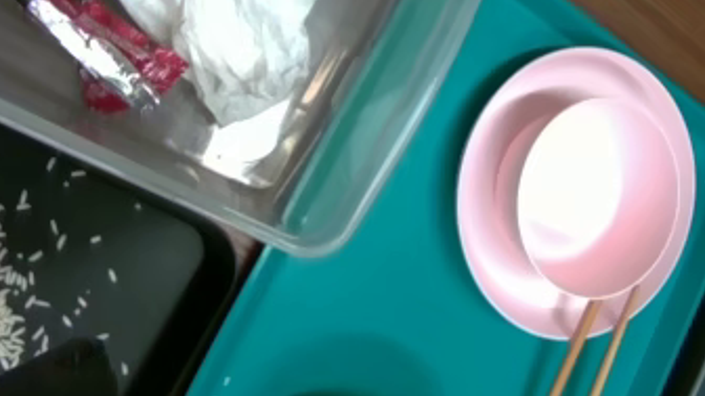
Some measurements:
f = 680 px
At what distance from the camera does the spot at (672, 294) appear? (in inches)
18.9 in
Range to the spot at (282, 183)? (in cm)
37.7 cm
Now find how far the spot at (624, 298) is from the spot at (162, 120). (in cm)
30.2 cm
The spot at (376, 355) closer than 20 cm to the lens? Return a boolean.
false
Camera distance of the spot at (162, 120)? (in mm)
353 mm
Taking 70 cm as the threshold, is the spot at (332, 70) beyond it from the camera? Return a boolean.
false
